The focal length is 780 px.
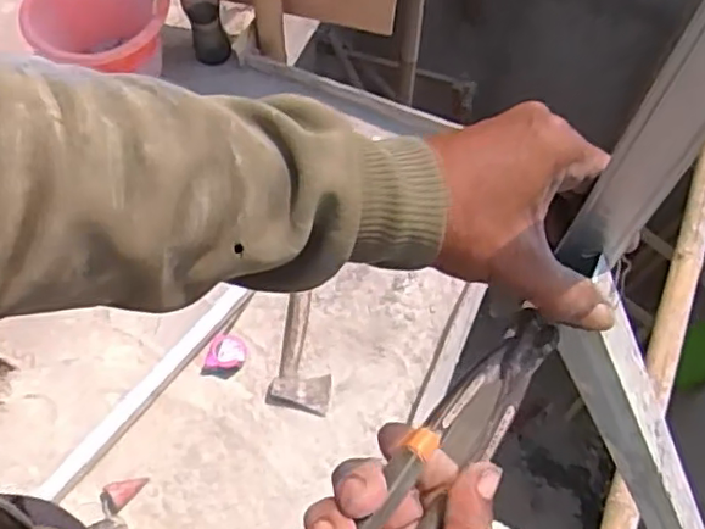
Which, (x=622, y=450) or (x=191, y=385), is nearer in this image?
(x=622, y=450)

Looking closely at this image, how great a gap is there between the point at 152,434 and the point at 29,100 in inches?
46.72

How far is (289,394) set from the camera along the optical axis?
1391 millimetres

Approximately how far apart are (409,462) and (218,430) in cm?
104.4

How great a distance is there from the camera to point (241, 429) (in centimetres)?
136.2

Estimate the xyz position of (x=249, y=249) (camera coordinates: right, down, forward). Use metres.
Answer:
(-0.043, -0.006, 0.321)

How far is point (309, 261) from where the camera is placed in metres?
0.349

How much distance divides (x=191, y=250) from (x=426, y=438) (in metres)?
0.148

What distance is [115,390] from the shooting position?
1.383 meters

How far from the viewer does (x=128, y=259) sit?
29.8 centimetres

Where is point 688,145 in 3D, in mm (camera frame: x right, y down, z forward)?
(144, -51, 330)

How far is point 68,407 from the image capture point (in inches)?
53.49

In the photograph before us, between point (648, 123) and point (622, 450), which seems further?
point (622, 450)

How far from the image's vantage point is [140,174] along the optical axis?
29.4 centimetres

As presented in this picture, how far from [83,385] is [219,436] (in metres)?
0.265

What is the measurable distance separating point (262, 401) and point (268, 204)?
3.645 feet

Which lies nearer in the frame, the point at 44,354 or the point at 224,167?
the point at 224,167

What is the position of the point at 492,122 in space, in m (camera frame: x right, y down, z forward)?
(0.070, -0.070, 0.384)

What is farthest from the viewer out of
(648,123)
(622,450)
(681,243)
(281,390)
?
(681,243)

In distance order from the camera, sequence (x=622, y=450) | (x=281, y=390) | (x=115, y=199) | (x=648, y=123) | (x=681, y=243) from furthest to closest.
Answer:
(x=681, y=243)
(x=281, y=390)
(x=622, y=450)
(x=648, y=123)
(x=115, y=199)

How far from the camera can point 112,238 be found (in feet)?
0.945

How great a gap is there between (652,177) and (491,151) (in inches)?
2.94

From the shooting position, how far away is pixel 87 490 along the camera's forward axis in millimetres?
1301
